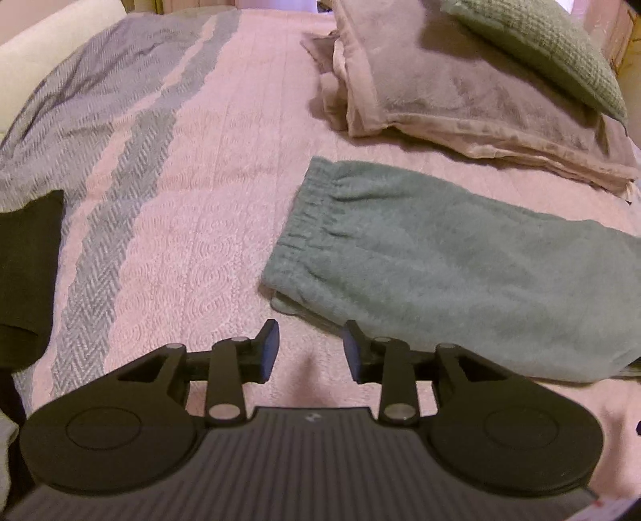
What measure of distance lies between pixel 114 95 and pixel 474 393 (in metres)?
0.628

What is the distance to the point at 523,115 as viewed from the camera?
335 millimetres

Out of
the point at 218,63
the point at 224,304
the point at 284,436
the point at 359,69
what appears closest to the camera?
the point at 284,436

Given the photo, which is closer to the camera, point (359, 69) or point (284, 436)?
point (284, 436)

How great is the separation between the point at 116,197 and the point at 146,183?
4.0 cm

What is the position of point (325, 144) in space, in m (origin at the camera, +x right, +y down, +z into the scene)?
(0.011, -0.140, 0.351)

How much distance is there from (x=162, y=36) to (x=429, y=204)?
0.819 metres

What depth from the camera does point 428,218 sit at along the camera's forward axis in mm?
295

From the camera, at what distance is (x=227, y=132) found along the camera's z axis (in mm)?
350

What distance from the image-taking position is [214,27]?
61.6 centimetres

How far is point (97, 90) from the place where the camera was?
0.402 m

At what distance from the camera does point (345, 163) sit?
1.044 feet

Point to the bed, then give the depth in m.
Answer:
[192, 225], 0.271 m

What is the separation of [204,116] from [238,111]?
0.049 meters

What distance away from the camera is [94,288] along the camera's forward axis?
225 millimetres

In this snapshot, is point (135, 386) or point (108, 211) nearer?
point (135, 386)

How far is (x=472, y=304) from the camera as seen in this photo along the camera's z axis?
23.8cm

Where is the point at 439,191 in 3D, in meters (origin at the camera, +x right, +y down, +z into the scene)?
(0.142, -0.077, 0.320)
